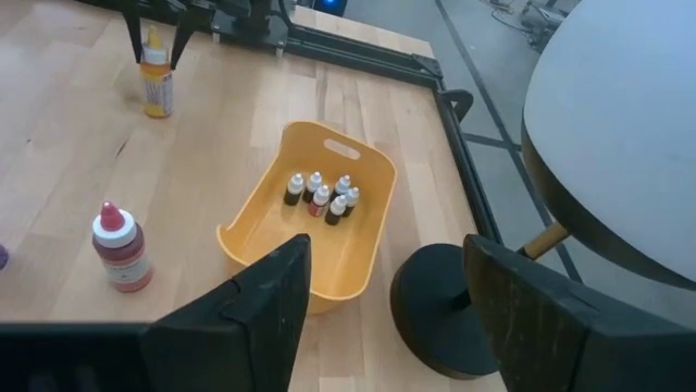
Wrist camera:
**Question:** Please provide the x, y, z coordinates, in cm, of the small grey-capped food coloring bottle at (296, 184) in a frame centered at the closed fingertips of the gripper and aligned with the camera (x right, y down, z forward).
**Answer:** (-7.0, -3.0, 30.9)

